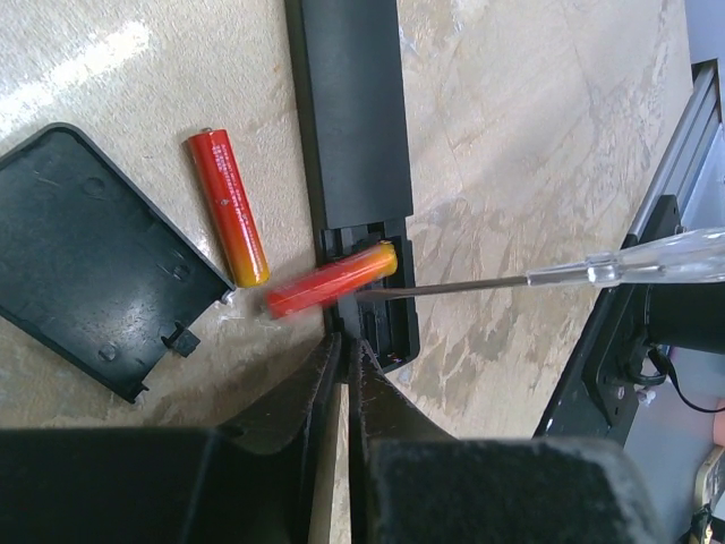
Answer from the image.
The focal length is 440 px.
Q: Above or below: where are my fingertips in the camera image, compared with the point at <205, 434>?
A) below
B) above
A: B
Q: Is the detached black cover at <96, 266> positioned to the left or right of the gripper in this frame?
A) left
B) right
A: A
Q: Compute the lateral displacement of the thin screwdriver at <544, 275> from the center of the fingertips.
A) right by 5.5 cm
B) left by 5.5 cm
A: A
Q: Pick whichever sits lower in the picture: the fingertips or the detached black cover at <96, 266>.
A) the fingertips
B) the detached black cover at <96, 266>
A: A
